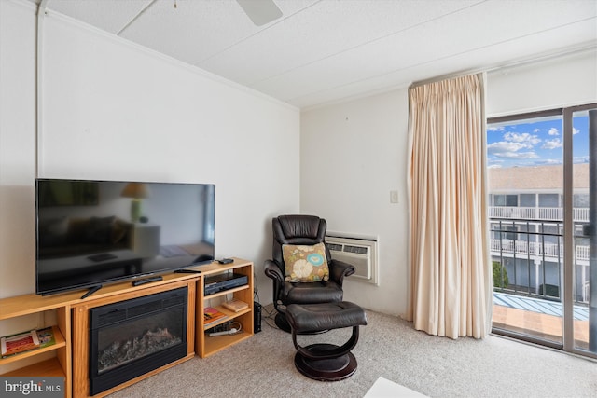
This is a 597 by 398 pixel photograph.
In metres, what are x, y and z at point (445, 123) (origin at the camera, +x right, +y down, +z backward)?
(1.39, -0.72, -2.77)

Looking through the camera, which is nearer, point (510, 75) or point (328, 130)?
point (510, 75)

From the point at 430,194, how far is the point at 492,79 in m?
1.17

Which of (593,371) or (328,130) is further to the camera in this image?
(328,130)

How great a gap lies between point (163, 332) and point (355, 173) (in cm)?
248

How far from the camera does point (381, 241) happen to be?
3.26 m

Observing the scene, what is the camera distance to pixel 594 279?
7.79 ft

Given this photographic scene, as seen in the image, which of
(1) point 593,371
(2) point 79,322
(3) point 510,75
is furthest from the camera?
(3) point 510,75

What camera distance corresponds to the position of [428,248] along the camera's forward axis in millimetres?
2852

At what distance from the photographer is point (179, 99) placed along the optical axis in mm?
2660

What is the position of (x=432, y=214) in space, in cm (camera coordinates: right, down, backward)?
(129, 15, -282)

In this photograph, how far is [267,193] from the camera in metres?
3.54

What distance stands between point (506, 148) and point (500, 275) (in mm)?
1388

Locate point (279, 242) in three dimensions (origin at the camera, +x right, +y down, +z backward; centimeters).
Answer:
(-21, 48, -320)

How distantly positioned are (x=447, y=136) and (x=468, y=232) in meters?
0.91

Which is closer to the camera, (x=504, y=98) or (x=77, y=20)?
(x=77, y=20)

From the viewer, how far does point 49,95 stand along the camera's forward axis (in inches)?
77.2

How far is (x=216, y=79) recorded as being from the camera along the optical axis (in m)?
2.94

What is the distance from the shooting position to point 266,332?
2783 millimetres

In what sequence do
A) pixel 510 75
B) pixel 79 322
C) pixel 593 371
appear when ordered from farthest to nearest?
1. pixel 510 75
2. pixel 593 371
3. pixel 79 322

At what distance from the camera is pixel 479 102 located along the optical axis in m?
2.63

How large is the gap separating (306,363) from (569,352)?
7.15ft

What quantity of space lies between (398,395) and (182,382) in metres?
1.43
